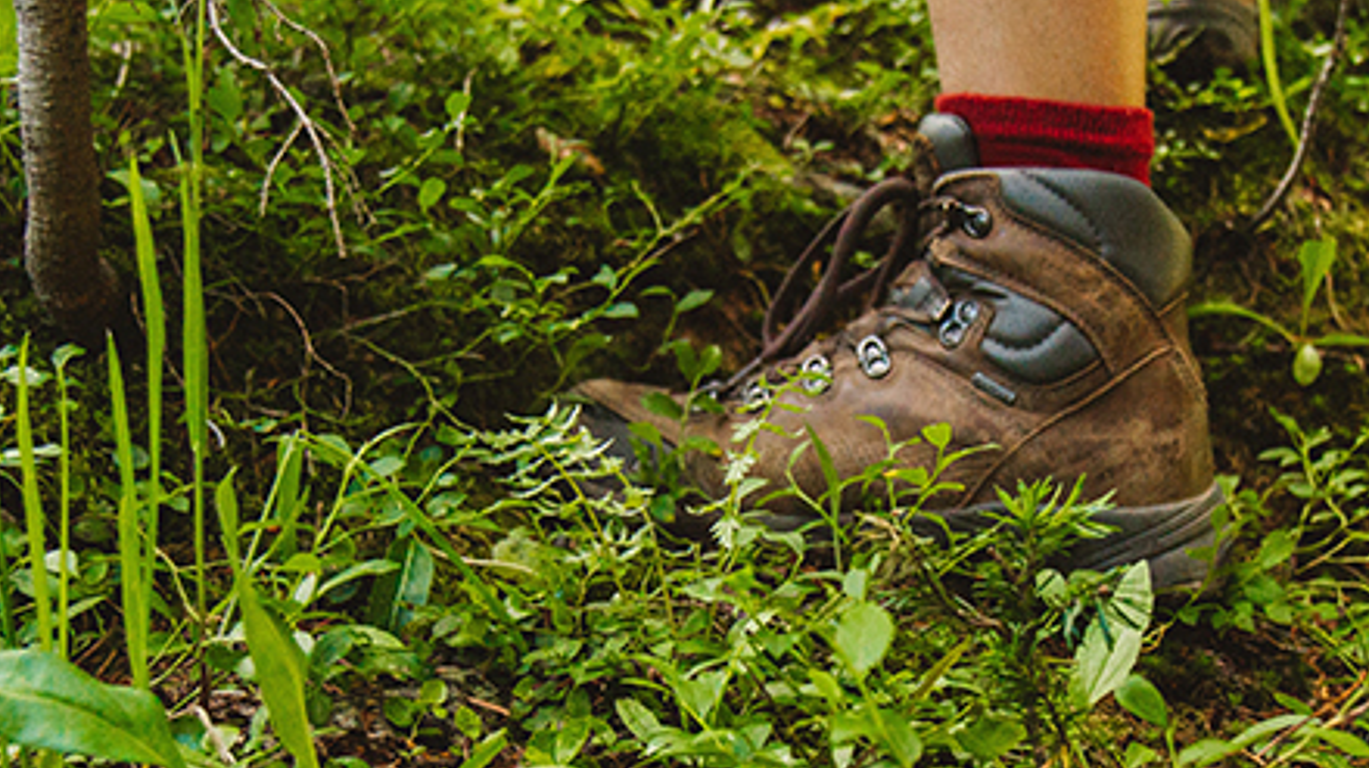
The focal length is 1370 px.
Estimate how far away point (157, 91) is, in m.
0.670
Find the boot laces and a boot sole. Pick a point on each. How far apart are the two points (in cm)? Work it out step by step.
Boot laces: at (850, 290), depth ≈ 65.0 cm
Boot sole: at (1134, 539), depth ≈ 57.0 cm
Gap in the image plane ≈ 15.7 cm
Depth gap = 65.0 - 57.0 = 8.0 cm
Total distance = sqrt(gap in the image plane^2 + depth gap^2) = sqrt(15.7^2 + 8.0^2) = 17.6 cm
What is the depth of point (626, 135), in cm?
73.3
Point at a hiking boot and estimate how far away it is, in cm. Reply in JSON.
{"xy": [972, 359], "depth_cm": 59.8}
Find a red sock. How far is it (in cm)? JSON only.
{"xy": [1056, 135], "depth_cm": 58.2}
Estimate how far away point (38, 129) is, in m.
0.514
